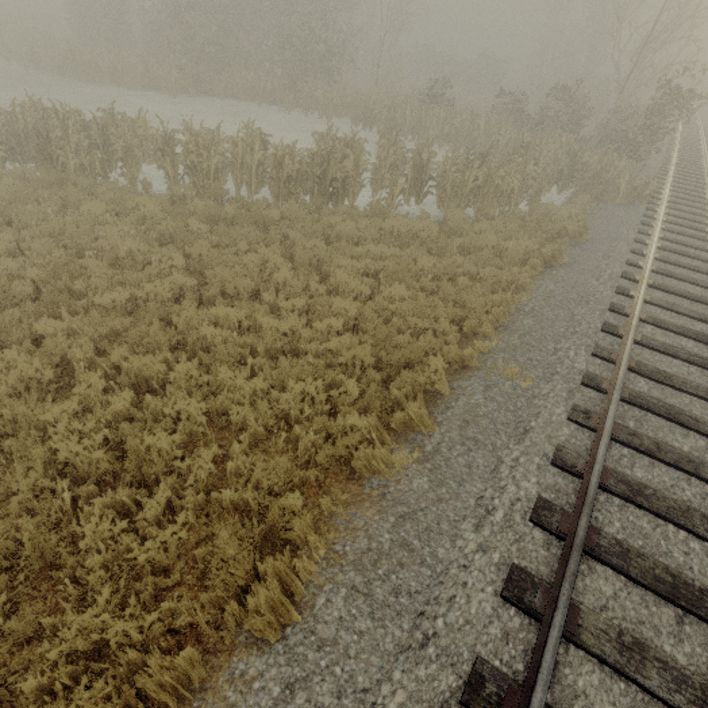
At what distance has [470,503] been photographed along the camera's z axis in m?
5.18

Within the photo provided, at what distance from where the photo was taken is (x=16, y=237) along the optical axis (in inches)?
382

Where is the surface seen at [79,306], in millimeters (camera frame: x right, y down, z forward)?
(-5120, -882, 7887)

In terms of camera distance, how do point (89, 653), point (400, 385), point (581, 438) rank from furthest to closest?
point (400, 385), point (581, 438), point (89, 653)

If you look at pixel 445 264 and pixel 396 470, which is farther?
pixel 445 264

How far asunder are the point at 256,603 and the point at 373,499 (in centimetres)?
181

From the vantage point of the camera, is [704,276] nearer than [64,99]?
Yes

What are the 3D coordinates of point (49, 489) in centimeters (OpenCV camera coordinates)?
(-361, 161, 492)

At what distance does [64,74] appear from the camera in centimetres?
2773

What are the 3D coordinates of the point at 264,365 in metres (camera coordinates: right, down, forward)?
(-1.55, 0.21, 7.35)

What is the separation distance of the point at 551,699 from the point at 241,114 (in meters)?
28.8

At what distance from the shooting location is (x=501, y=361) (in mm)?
7688

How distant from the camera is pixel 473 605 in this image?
4070 mm

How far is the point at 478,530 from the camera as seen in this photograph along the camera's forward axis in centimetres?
480

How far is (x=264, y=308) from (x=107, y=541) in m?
5.00

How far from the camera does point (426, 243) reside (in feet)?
39.3

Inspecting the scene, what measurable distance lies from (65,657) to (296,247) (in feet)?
28.0

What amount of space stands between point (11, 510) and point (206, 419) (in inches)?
97.4

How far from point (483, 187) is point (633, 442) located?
10.3m

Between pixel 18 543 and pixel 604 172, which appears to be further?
pixel 604 172

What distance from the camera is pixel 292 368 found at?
6.90 metres

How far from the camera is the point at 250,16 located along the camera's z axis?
94.9ft

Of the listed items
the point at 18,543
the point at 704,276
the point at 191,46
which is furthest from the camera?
the point at 191,46
